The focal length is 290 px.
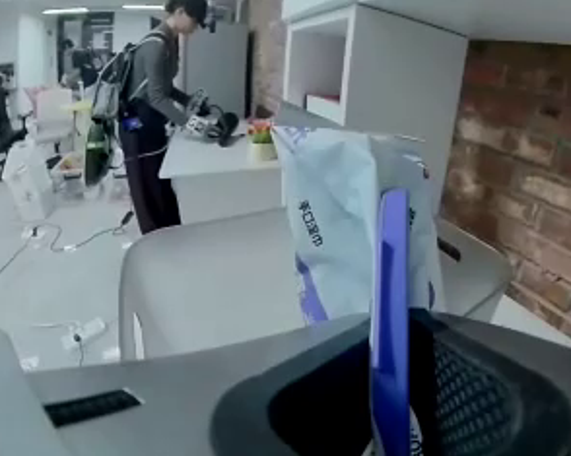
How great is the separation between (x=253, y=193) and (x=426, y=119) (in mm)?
1036

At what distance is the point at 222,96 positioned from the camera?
2441mm

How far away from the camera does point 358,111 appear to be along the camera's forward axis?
36.9 centimetres

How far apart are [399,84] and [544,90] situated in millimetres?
251

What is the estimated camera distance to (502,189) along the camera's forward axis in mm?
435

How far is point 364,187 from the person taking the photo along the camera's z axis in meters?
0.115

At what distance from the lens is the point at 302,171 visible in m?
0.133

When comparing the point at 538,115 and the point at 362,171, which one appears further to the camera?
the point at 538,115

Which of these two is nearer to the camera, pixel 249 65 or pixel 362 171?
pixel 362 171

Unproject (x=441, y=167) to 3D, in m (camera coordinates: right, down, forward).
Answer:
(0.274, -0.103, 0.464)

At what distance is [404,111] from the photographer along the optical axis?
0.388 metres

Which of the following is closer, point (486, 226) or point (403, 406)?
point (403, 406)

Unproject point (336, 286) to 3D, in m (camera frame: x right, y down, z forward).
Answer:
(0.022, 0.026, 0.134)

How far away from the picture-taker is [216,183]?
1.308m

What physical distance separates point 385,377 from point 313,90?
0.615 metres

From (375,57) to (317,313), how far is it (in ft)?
1.123

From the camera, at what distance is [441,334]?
85mm
